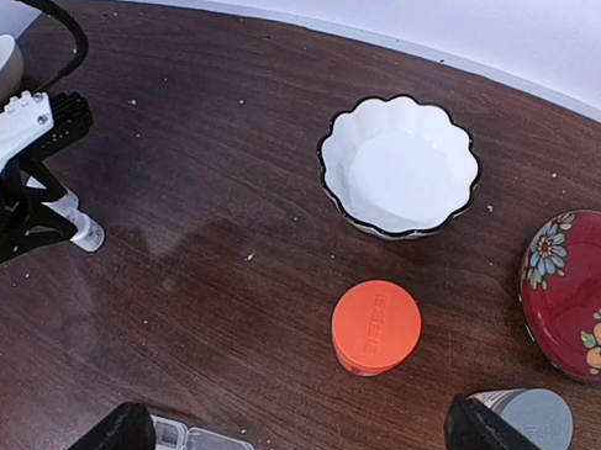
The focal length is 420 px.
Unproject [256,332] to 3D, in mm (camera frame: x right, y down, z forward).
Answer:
(-37, 90, 343)

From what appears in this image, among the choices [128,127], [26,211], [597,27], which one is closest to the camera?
[26,211]

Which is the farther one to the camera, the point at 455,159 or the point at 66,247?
the point at 66,247

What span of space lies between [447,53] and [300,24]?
0.19m

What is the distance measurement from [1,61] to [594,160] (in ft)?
2.51

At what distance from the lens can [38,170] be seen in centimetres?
30.5

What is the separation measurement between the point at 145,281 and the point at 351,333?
22.2 centimetres

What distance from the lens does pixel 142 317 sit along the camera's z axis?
1.170ft

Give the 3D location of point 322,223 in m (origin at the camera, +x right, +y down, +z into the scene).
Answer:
(0.020, -0.001, 0.376)

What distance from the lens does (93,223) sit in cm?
37.4

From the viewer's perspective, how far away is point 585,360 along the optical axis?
289 millimetres

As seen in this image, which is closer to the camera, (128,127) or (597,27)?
(597,27)

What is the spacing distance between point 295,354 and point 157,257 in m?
0.16

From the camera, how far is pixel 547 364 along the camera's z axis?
30.3cm

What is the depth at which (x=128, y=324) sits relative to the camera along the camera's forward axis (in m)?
0.35

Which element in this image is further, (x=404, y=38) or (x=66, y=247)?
(x=404, y=38)

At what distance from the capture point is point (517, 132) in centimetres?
39.2

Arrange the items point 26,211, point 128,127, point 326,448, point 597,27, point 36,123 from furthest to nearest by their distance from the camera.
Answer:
point 128,127
point 597,27
point 326,448
point 26,211
point 36,123

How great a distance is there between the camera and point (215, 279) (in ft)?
1.20

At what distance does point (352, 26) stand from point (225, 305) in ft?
1.20

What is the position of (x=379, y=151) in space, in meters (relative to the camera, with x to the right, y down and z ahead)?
(0.075, -0.069, 0.386)

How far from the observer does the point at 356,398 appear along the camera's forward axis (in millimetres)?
314

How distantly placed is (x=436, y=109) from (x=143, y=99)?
0.33 m
